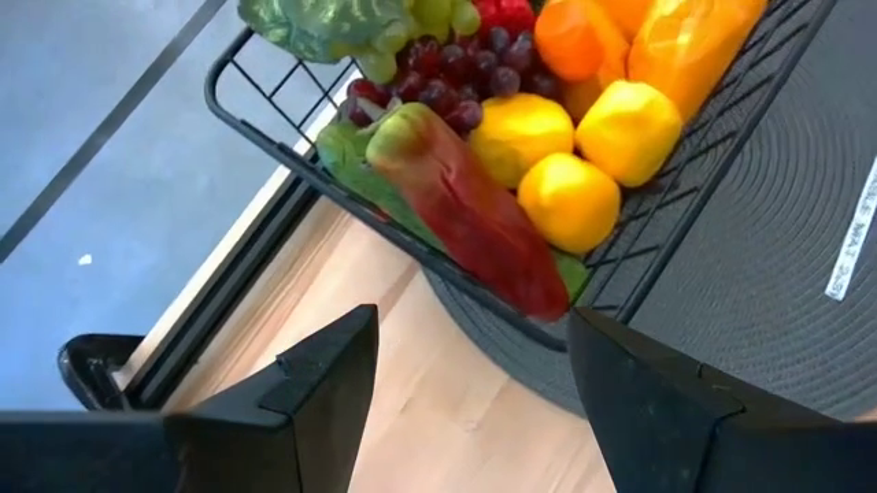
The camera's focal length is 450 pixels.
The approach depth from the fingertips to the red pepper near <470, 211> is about 9.3 cm.
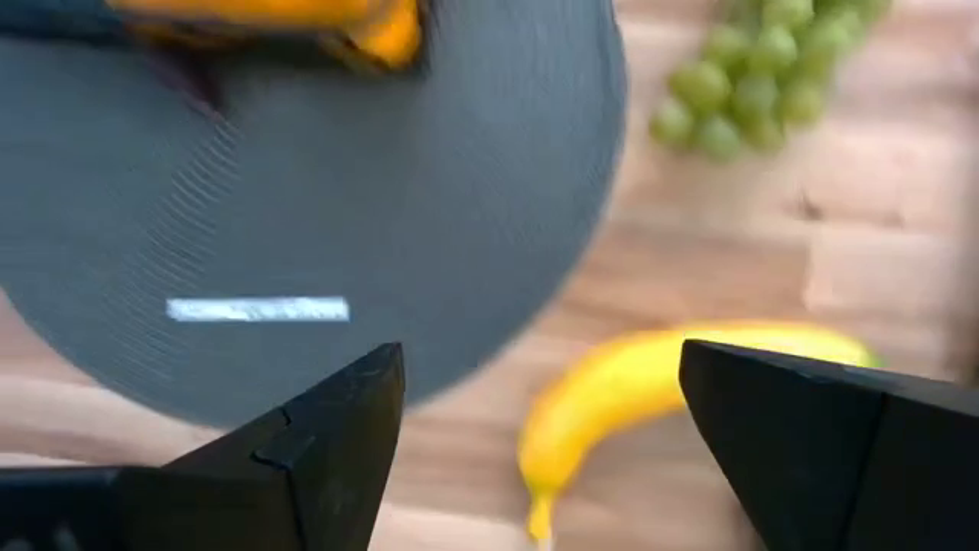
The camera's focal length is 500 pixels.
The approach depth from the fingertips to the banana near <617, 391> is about 9.9 cm.
